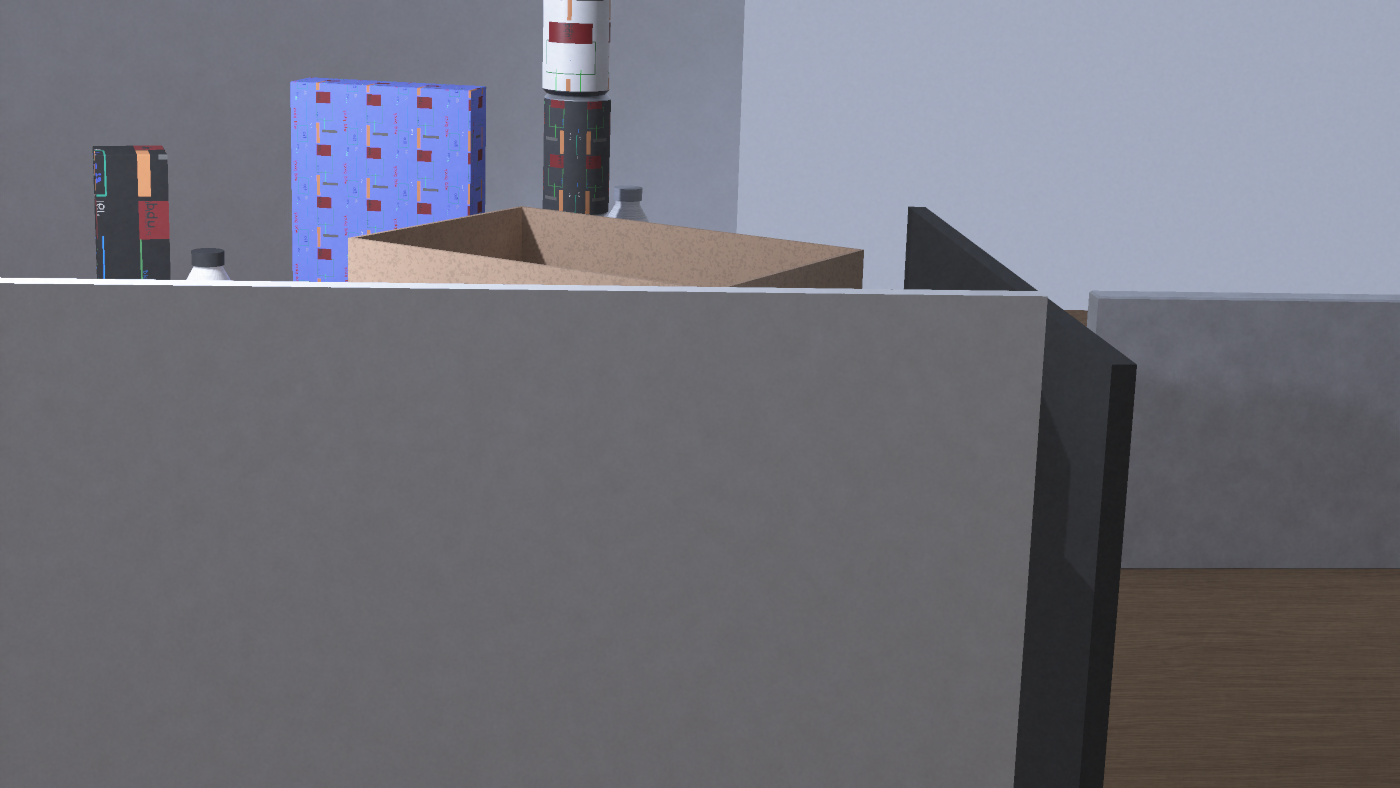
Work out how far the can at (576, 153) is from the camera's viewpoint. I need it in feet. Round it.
7 ft.
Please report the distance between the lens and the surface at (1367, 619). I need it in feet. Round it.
13 ft.
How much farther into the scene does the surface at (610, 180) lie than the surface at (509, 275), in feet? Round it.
18 ft.
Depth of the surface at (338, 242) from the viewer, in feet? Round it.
7 ft.
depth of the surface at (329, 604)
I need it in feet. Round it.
5 ft.
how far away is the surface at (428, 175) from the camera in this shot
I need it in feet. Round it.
7 ft.
